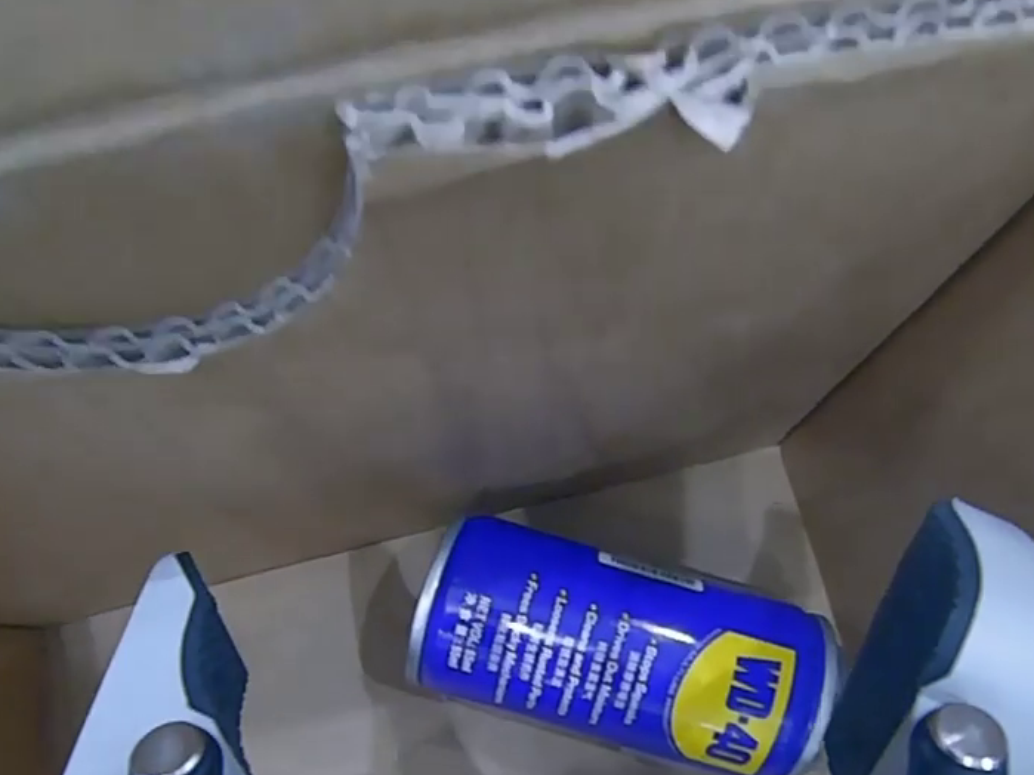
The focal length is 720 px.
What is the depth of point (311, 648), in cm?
20.2
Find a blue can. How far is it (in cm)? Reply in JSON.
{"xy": [617, 672], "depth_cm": 15.7}
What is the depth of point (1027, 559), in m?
0.091
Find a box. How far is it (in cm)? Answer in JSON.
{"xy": [548, 141], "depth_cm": 6.9}
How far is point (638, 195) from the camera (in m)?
0.081
